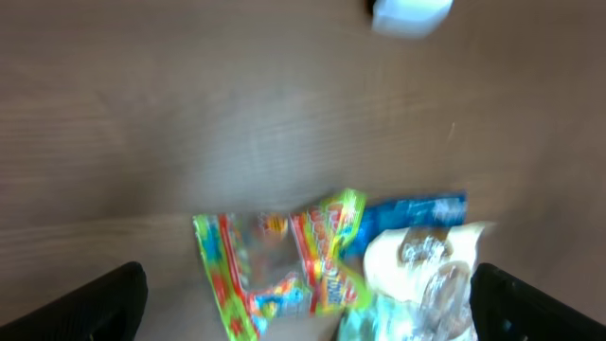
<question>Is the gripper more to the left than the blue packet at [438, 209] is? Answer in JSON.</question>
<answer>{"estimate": true}</answer>
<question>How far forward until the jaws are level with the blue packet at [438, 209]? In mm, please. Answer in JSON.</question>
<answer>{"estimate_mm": 252}</answer>
